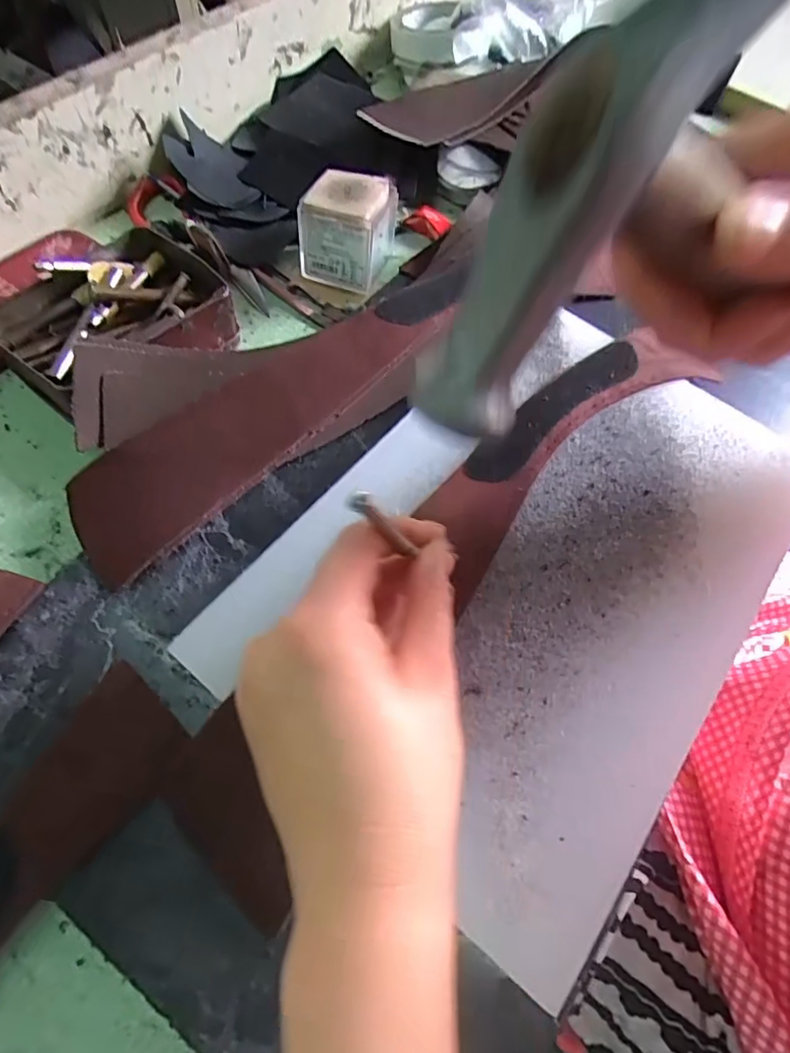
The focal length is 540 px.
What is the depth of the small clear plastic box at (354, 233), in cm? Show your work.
Edge pixels: (348, 172), (348, 291)
Physical span ~ 8.7 cm
Span in pixels = 291 - 172 = 119 px
Depth = focal length * physical span / span in pixels = 540 * 8.7 / 119 = 39.5 cm
